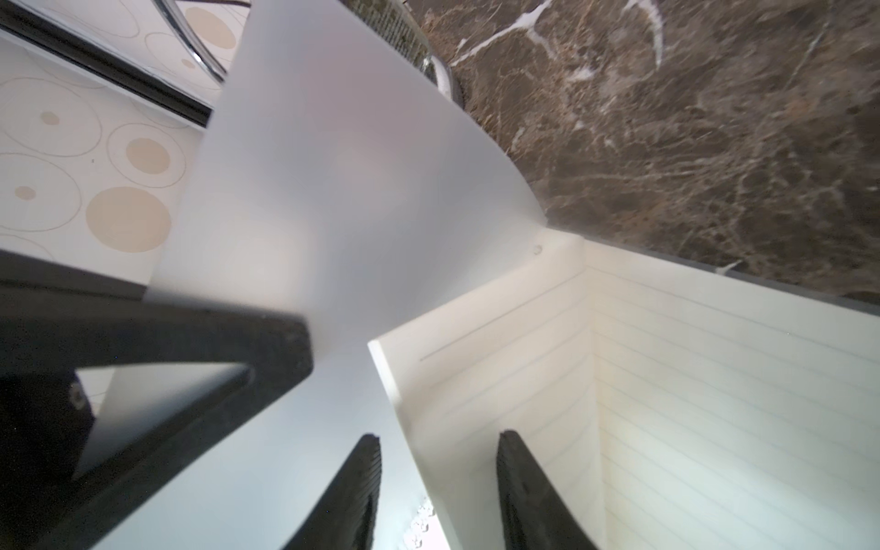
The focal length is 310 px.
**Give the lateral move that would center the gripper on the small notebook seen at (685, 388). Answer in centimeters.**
right: 10.1

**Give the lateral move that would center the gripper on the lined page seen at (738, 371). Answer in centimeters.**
right: 11.4

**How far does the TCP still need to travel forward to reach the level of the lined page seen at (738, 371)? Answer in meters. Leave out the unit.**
0.028

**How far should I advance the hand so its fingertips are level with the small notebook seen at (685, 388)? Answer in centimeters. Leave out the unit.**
3.1

